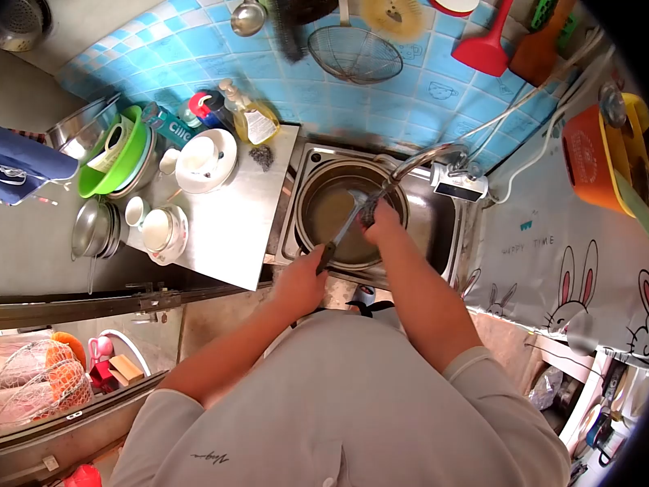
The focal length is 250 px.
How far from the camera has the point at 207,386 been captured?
0.895 ft

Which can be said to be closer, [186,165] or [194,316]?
[186,165]

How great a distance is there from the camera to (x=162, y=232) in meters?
0.62

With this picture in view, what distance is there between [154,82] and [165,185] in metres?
0.38

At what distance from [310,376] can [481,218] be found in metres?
0.66

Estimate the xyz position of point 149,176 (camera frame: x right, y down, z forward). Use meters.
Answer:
(-0.605, -0.244, 0.693)

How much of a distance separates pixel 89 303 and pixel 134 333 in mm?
1666

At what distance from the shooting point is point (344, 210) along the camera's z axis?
29.27 inches

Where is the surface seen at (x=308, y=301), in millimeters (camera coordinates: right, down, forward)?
(-26, 93, 395)

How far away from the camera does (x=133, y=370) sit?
4.583ft

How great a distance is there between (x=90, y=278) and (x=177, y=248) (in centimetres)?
42.3

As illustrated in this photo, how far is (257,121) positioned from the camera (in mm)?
586

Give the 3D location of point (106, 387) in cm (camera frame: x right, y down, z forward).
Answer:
(-221.9, 150.3, 148.9)

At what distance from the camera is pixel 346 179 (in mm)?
759

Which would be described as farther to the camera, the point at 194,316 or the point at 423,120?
the point at 194,316

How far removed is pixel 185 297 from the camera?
0.64 meters

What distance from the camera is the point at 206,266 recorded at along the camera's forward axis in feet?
2.23

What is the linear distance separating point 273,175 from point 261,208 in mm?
102

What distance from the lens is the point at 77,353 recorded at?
3.635 feet

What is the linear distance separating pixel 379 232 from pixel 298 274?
0.19 m
